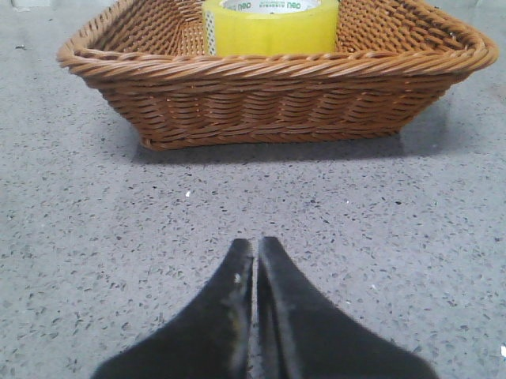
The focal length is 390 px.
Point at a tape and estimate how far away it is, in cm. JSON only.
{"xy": [239, 27], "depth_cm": 28.0}
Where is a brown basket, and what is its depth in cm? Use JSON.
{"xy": [215, 98], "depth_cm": 21.5}
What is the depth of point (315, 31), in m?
0.287
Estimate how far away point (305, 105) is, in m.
0.225
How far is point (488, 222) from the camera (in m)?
0.197
